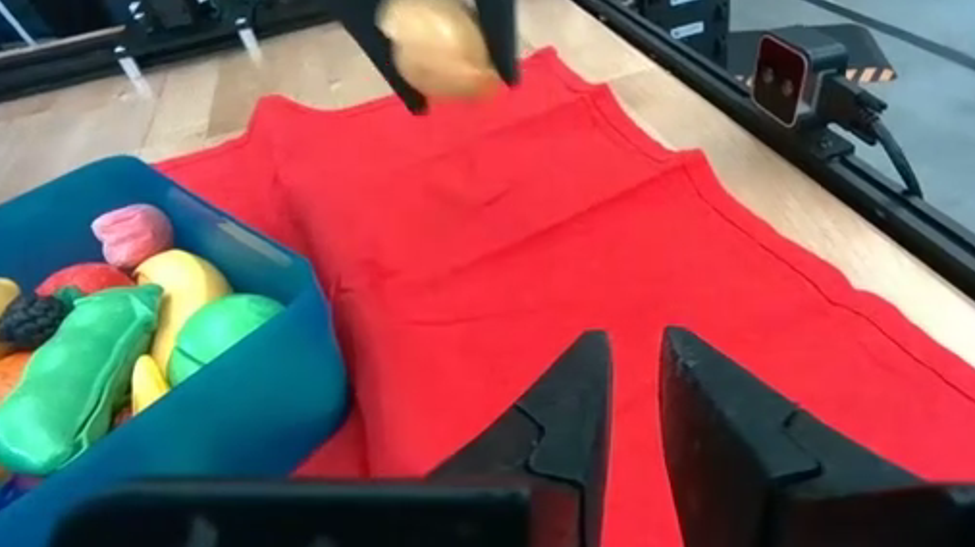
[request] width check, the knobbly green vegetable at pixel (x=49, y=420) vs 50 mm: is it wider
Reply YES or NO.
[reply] NO
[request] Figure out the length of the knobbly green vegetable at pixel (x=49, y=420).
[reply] A ruler laid along the knobbly green vegetable at pixel (x=49, y=420) would read about 81 mm.
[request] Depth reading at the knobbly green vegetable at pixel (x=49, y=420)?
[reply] Relative to the camera, the knobbly green vegetable at pixel (x=49, y=420) sits at a depth of 196 mm.
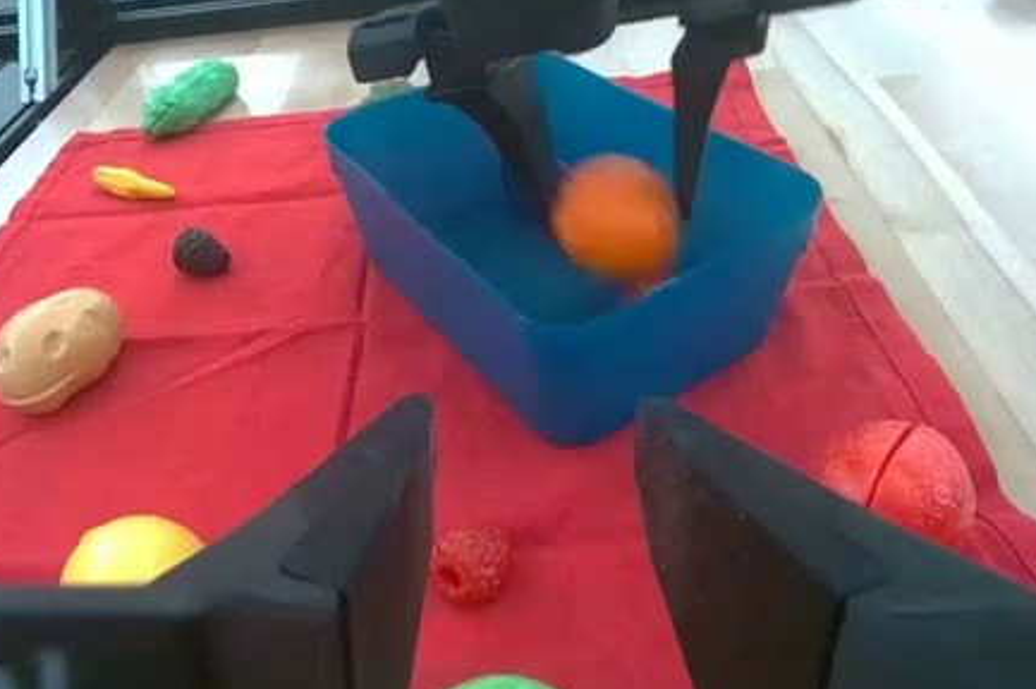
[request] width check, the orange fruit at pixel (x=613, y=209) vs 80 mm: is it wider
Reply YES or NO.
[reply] NO
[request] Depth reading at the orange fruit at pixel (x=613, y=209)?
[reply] Relative to the camera, the orange fruit at pixel (x=613, y=209) sits at a depth of 323 mm.
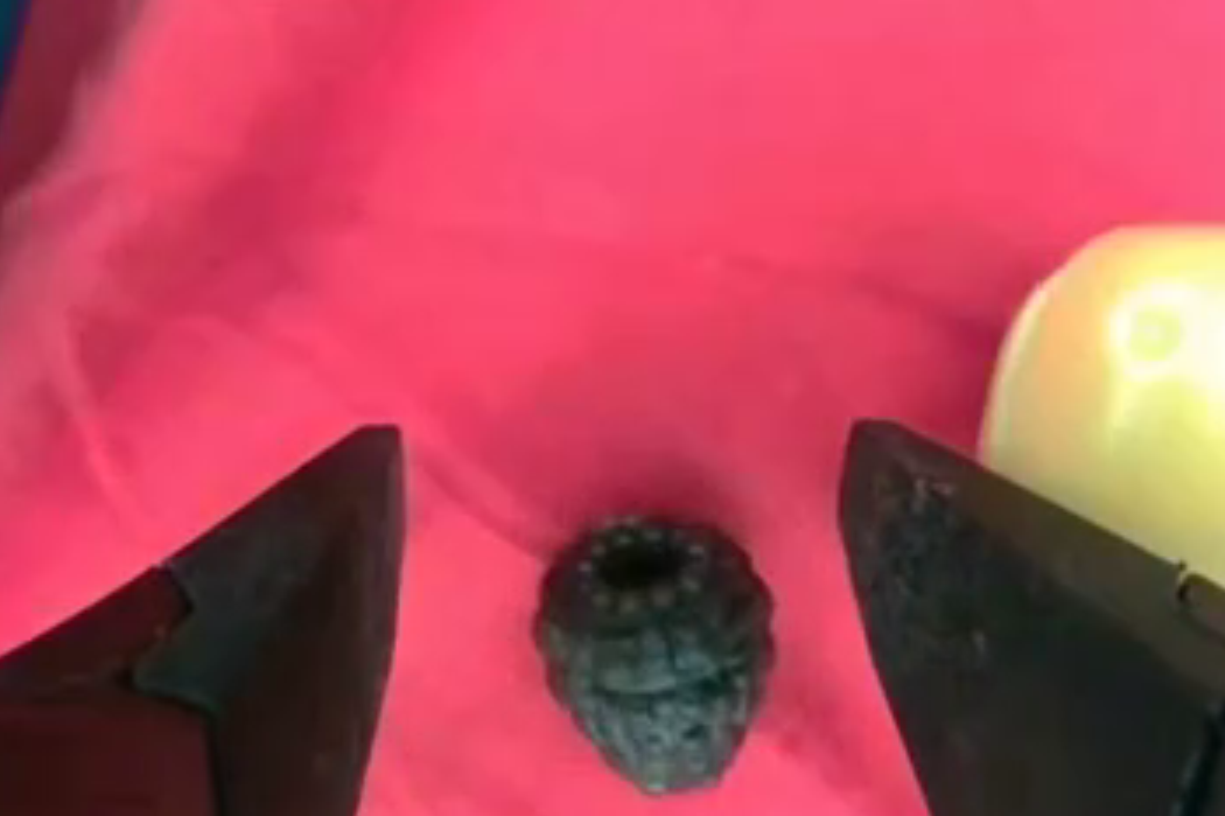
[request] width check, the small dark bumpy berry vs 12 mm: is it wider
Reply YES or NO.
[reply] YES
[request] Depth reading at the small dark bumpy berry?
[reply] Relative to the camera, the small dark bumpy berry sits at a depth of 112 mm.
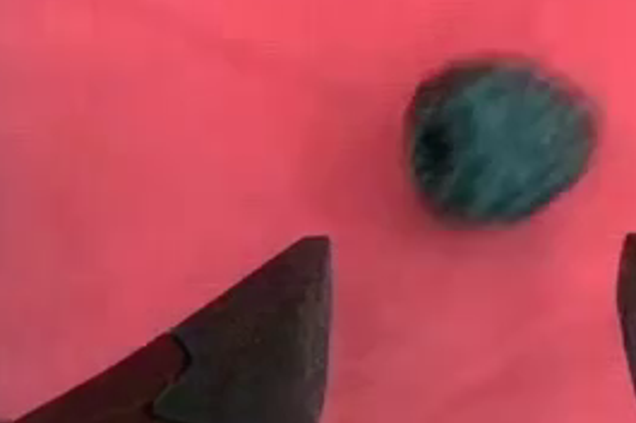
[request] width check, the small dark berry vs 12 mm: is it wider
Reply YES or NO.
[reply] YES
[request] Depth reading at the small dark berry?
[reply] Relative to the camera, the small dark berry sits at a depth of 108 mm.
